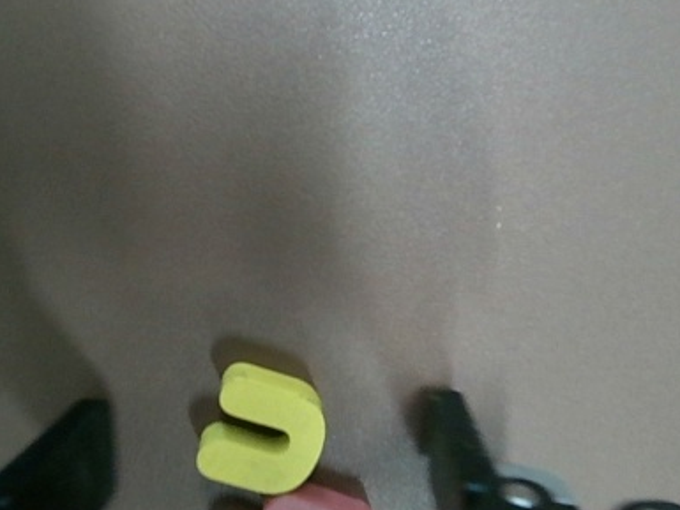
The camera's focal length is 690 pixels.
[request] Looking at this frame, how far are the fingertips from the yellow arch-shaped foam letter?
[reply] 2.3 cm
